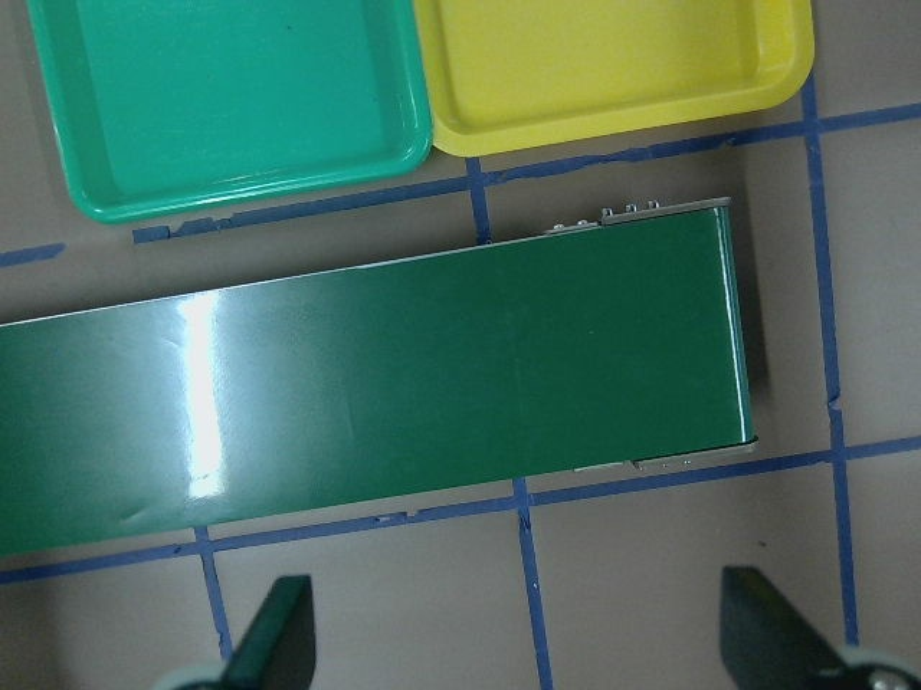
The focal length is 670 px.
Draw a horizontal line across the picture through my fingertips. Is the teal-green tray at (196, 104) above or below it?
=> above
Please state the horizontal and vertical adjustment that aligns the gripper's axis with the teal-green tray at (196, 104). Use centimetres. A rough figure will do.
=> left 20, up 19
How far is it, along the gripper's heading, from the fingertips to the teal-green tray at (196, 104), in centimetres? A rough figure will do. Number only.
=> 33
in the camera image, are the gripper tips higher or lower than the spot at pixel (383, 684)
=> higher
